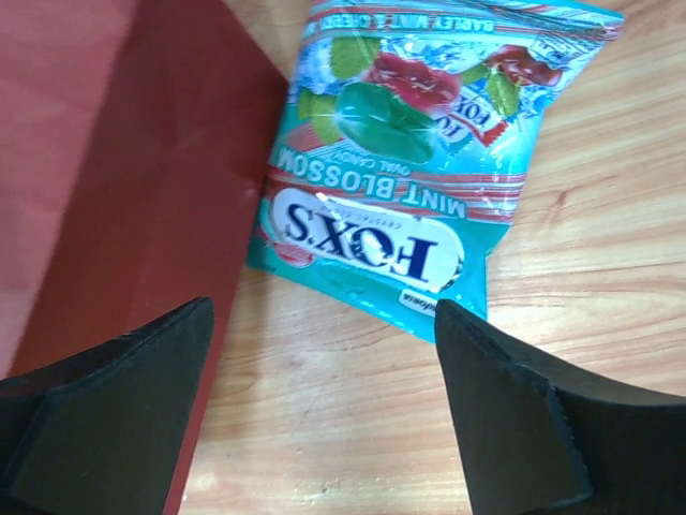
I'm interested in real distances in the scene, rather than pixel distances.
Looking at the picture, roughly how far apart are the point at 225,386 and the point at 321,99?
186 millimetres

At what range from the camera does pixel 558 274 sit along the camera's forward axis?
21.2 centimetres

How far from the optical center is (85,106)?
0.379 ft

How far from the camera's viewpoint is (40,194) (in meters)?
0.117

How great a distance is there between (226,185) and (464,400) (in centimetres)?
13.5

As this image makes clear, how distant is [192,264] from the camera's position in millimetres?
185

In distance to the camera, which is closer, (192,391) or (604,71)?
(192,391)

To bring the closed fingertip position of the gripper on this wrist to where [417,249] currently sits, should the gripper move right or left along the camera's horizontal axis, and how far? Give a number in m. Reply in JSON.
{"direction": "right", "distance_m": 0.043}

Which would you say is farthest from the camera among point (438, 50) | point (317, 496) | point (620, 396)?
point (317, 496)

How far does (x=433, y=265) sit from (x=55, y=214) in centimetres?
14.9

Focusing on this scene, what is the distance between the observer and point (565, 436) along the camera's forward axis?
0.214ft

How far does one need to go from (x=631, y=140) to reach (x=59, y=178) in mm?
233

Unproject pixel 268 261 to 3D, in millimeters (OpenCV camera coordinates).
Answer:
(-41, 4, 238)

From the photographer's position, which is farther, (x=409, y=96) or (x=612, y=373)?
(x=612, y=373)

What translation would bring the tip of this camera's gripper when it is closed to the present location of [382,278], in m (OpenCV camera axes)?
(0.027, -0.008, 0.057)

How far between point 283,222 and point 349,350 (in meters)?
0.085

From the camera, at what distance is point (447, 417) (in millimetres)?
239

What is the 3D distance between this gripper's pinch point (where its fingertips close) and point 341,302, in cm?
9.2

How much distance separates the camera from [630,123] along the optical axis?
0.193 metres

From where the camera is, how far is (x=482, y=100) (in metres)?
0.179

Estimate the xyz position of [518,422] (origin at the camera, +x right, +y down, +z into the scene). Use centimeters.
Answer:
(3.5, 3.3, 8.2)

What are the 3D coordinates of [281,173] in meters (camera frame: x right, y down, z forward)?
(-0.030, -0.041, 0.211)

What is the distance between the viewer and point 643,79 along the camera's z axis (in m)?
0.189

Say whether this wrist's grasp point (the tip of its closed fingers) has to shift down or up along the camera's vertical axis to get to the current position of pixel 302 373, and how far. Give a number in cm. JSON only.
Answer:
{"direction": "down", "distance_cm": 5.3}

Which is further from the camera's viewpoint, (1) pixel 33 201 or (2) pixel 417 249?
(2) pixel 417 249

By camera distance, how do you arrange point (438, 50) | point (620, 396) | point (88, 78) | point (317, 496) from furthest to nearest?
point (317, 496)
point (438, 50)
point (88, 78)
point (620, 396)

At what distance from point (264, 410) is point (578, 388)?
0.227 metres
